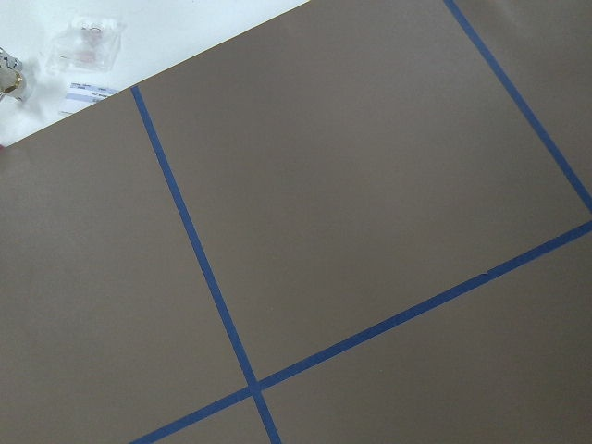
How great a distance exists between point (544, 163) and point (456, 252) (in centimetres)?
14.1

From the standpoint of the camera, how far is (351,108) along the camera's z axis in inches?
20.13

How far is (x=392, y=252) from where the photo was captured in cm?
46.6

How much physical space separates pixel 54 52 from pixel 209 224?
44.5 cm

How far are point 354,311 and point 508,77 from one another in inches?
12.74

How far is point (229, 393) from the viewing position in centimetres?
45.2

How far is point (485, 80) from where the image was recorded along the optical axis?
0.500 m

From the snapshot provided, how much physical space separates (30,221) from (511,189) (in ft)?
1.855

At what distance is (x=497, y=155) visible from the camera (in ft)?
1.566

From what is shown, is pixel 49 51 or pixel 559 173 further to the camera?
pixel 49 51

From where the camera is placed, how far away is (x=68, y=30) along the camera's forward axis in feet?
2.278

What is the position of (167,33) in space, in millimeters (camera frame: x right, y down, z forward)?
(-199, -296, 668)

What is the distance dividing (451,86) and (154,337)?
0.444m

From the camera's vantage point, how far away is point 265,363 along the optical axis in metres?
0.455

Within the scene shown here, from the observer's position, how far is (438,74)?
50.8cm

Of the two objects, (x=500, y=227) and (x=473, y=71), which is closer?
(x=500, y=227)

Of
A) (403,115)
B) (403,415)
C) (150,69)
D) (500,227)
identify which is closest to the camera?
(403,415)

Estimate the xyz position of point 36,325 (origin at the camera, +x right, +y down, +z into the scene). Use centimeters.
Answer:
(-29.9, 11.7, 49.4)

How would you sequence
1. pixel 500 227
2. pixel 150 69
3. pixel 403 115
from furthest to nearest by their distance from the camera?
1. pixel 150 69
2. pixel 403 115
3. pixel 500 227

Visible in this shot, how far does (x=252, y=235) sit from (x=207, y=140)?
0.437ft

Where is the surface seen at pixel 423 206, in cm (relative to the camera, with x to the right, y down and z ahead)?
(14.0, -1.9, 47.4)

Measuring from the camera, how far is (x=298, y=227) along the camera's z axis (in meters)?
0.485

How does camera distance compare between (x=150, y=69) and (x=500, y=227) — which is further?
(x=150, y=69)
